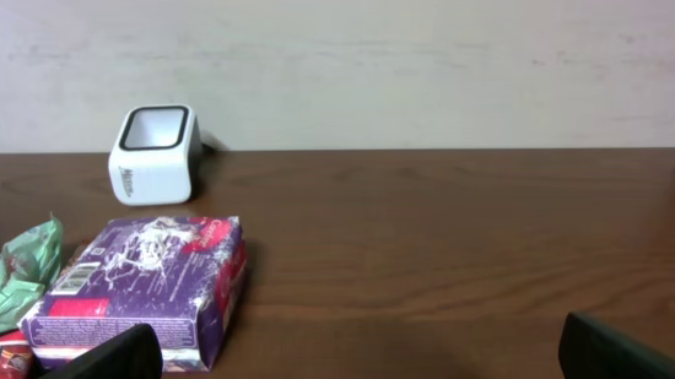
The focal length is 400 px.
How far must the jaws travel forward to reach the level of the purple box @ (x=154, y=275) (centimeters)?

16.0 centimeters along the approach axis.

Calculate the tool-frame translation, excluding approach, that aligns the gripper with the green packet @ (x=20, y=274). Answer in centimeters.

You'd move 26.5 centimeters left and 10.5 centimeters down.

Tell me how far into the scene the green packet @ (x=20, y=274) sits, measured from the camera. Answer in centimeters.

Around 31.4 centimeters.

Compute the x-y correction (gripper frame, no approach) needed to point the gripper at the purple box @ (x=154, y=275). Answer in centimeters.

Go 13.8 centimeters left and 8.5 centimeters down.

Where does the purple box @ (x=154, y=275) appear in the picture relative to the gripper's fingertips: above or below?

In the picture, the purple box @ (x=154, y=275) is above the gripper's fingertips.

